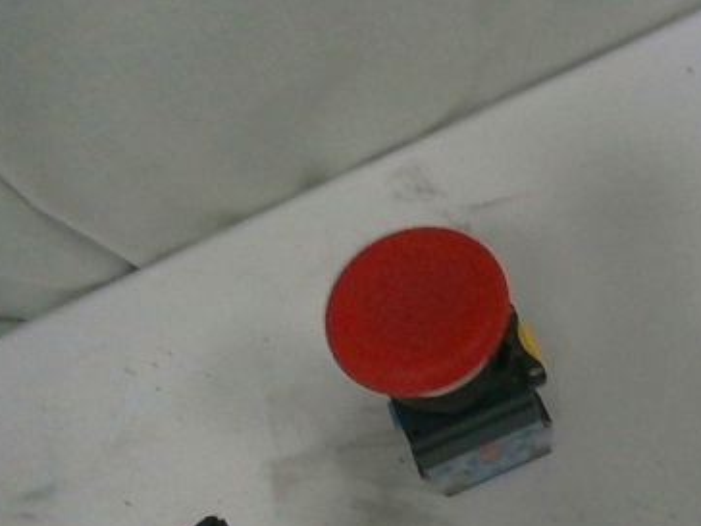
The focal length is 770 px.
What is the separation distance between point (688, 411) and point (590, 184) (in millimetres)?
83

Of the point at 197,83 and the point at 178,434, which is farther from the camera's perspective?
the point at 178,434

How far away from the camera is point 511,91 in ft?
0.886

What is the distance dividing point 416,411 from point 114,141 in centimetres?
11.4

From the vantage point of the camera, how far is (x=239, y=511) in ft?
0.738

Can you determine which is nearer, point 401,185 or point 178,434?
point 178,434

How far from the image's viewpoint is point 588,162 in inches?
9.80

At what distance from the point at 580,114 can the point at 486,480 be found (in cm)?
13.0

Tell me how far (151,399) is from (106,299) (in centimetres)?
4.7

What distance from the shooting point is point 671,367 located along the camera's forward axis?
0.672 feet

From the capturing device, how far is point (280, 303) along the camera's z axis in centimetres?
25.9

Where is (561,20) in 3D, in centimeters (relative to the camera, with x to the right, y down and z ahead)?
(6.8, -7.8, 24.8)

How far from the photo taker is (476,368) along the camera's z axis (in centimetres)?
14.8

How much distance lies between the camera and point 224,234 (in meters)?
0.280

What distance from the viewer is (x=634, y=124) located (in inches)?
9.91

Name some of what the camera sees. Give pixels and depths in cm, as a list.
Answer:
- red button (420,315): 15.4 cm

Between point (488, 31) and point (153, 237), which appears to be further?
point (153, 237)

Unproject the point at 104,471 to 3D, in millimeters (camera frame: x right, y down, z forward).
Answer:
(-77, 66, 247)
